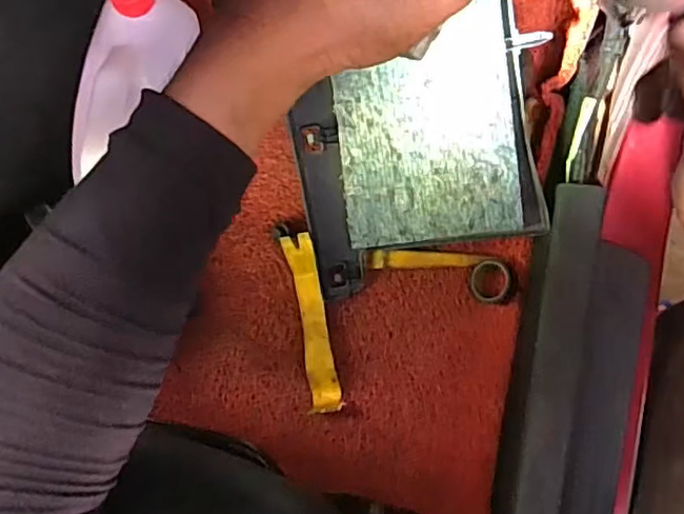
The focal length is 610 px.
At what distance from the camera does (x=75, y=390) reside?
0.216 meters

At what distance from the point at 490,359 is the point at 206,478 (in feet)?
1.156

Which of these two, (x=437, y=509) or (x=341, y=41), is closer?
(x=341, y=41)

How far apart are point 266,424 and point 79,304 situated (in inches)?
15.71

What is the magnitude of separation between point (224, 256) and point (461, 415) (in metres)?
0.282

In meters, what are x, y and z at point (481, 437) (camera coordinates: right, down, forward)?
(0.133, 0.172, 0.577)

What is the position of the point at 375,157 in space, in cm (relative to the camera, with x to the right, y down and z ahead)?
(3.2, -9.7, 59.4)

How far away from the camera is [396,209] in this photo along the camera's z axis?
23.37 inches

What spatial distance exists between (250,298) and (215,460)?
0.955 ft

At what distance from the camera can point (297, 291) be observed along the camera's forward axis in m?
0.602

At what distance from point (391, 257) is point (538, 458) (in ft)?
0.736

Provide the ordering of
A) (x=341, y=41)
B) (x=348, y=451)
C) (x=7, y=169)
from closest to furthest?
(x=341, y=41) < (x=7, y=169) < (x=348, y=451)

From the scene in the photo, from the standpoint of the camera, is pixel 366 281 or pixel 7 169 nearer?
pixel 7 169

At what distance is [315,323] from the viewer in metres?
0.589

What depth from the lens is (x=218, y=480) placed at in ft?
1.060

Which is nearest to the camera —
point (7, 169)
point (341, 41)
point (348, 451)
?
point (341, 41)

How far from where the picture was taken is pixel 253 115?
21.2 centimetres

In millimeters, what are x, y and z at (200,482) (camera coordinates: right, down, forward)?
(-73, 117, 315)

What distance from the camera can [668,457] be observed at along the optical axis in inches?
21.09

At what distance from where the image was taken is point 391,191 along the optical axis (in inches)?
23.42

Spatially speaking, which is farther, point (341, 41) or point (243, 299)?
point (243, 299)

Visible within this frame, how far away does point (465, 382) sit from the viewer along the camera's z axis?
0.596 metres

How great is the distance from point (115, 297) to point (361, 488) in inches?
16.43
